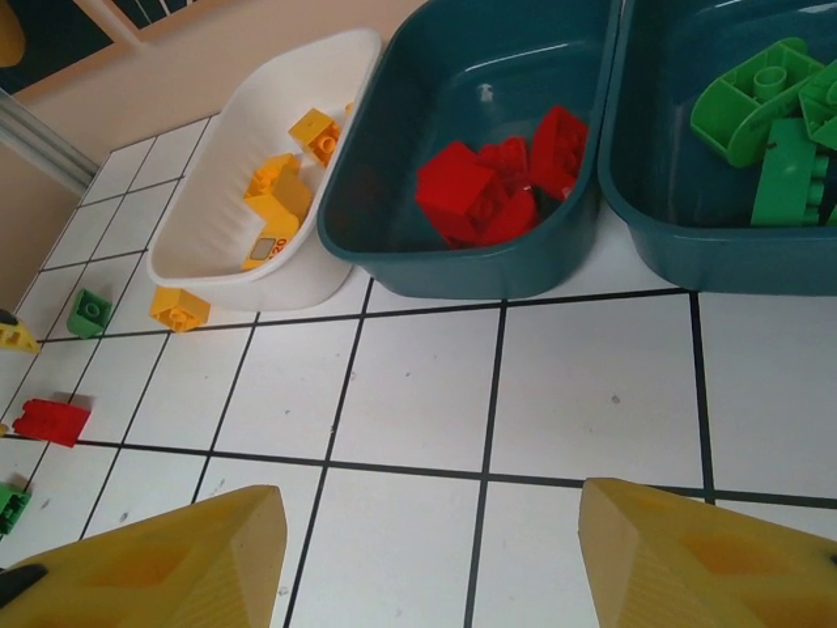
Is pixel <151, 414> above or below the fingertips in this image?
Above
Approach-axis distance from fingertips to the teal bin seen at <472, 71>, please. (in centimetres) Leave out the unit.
39.1
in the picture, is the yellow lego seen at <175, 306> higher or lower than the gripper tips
Higher
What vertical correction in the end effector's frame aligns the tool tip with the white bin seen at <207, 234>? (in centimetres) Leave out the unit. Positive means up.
-5.6
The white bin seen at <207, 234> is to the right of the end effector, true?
Nope
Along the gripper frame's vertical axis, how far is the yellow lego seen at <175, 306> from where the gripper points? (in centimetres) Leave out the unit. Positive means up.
-9.9
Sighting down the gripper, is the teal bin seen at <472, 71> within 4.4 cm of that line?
Nope
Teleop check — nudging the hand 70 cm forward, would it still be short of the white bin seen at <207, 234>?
Nope
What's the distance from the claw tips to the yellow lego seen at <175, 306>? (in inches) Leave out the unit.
14.5
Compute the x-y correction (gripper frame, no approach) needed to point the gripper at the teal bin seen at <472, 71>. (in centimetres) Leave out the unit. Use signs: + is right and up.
[4.0, 6.7]
